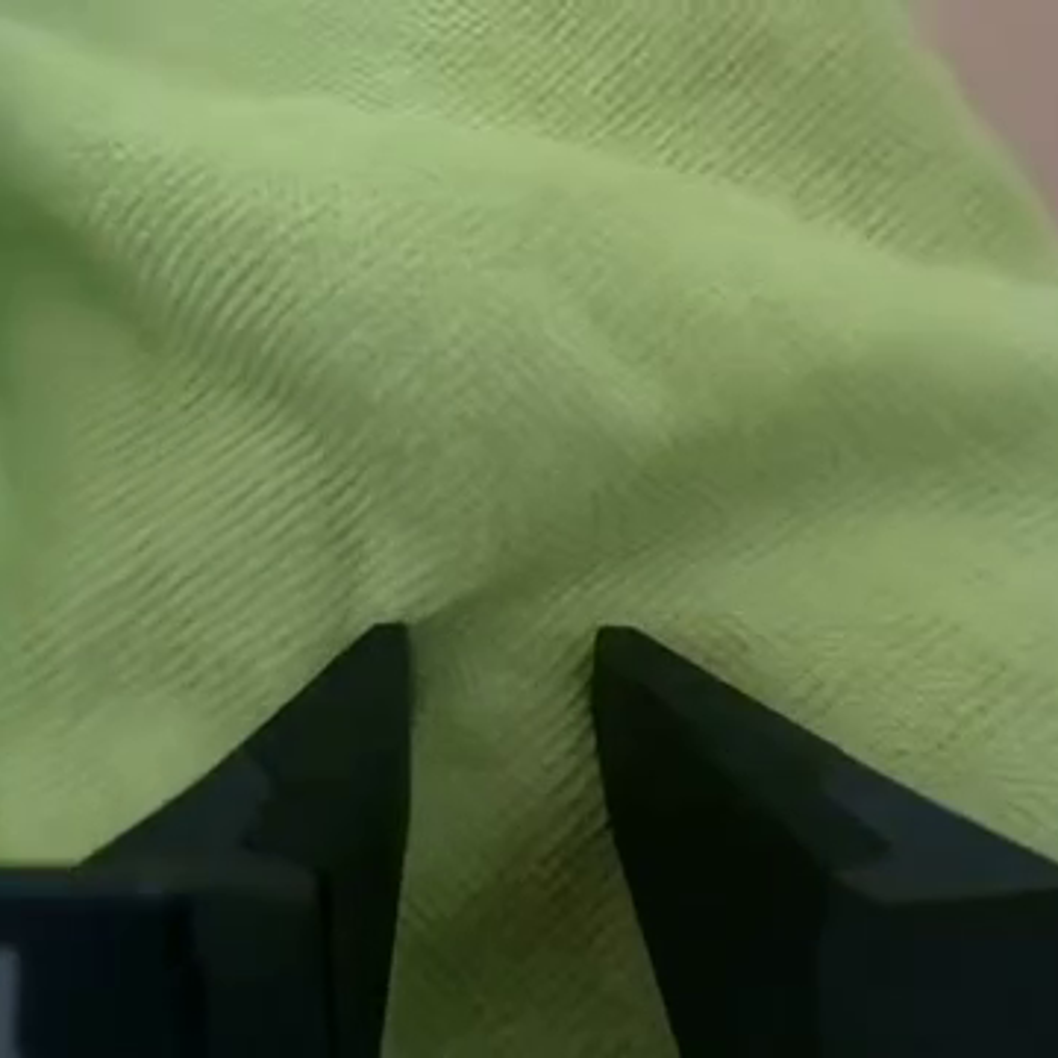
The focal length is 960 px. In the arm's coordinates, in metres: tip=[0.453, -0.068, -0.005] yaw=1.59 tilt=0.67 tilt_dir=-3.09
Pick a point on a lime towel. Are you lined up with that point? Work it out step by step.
Lime towel: pixel (498, 321)
Going straight down, the gripper lands at: (484, 690)
Offset right in the picture ≈ 0.002 m
Offset up in the picture ≈ 0.039 m
Picture right, in the arm's axes = (cos(yaw), sin(yaw)) = (cos(1.59), sin(1.59)) = (-0.019, 1.000)
Picture up, in the arm's axes = (-sin(yaw), cos(yaw)) = (-1.000, -0.019)
Move = offset right × picture right + offset up × picture up = 0.002 × (-0.019, 1.000) + 0.039 × (-1.000, -0.019) = (-0.039, 0.001) m
New position = tip + move = (0.453, -0.068) + (-0.039, 0.001) = (0.414, -0.067) m
Length of the move = √((-0.039)² + 0.001²) = 0.039 m
Lined up (within 0.02 m)? 0.039 ≥ 0.02, so no
